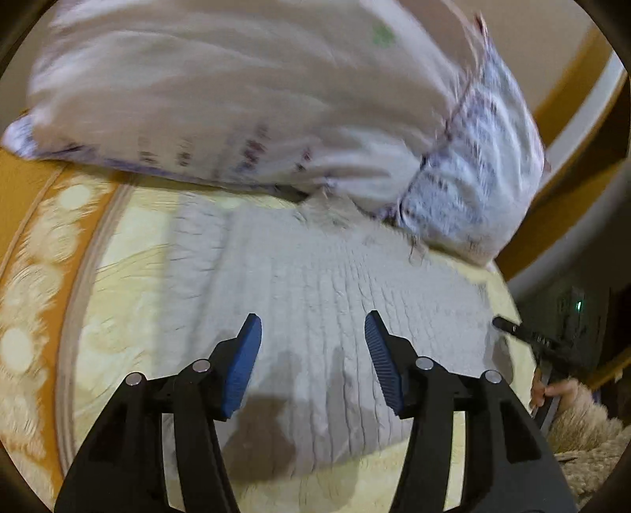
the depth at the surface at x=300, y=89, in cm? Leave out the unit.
16.3

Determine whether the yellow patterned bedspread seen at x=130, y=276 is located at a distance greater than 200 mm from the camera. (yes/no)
no

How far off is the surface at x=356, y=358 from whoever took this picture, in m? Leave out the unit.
0.190

